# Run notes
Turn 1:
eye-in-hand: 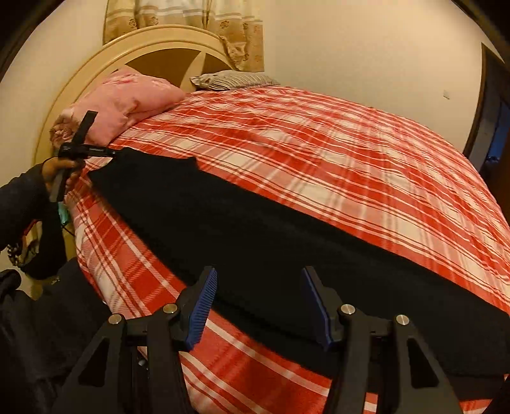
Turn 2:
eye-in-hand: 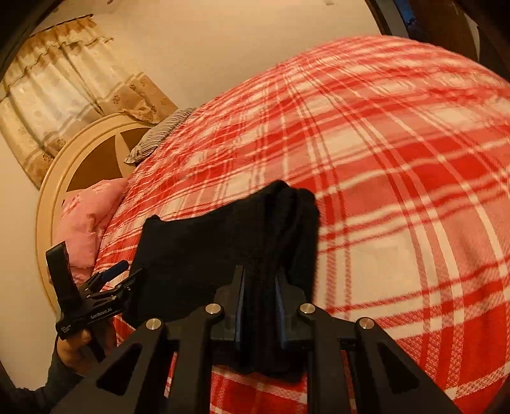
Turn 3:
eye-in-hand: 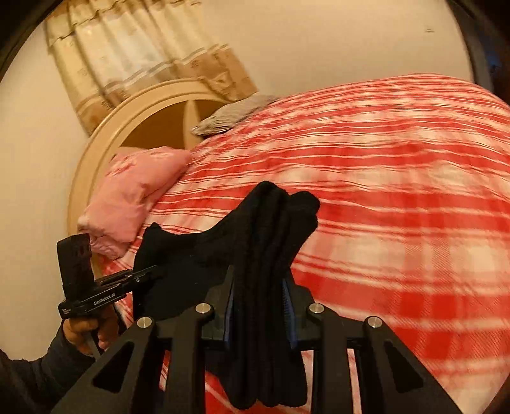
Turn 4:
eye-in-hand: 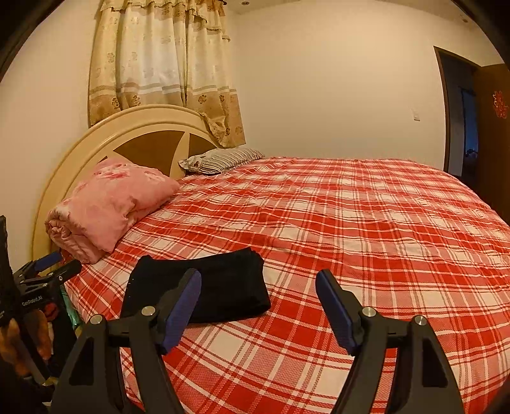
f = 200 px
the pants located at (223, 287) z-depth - 13 inches
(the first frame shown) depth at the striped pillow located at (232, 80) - 41 inches
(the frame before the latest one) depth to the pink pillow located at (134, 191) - 23 inches
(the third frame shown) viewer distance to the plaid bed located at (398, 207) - 9 inches
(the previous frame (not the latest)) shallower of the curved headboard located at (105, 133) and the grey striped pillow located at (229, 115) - the curved headboard
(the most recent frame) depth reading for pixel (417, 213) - 19 inches
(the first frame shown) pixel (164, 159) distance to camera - 14 inches
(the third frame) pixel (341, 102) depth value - 26 inches
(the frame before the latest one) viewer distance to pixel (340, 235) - 10 inches
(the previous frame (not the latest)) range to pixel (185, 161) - 32 inches
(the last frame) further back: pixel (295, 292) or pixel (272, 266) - pixel (272, 266)
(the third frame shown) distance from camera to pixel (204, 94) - 48 inches
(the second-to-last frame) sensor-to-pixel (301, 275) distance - 9 inches
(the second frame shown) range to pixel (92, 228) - 23 inches
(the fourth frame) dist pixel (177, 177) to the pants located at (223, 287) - 45 inches
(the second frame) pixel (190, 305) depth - 7 inches
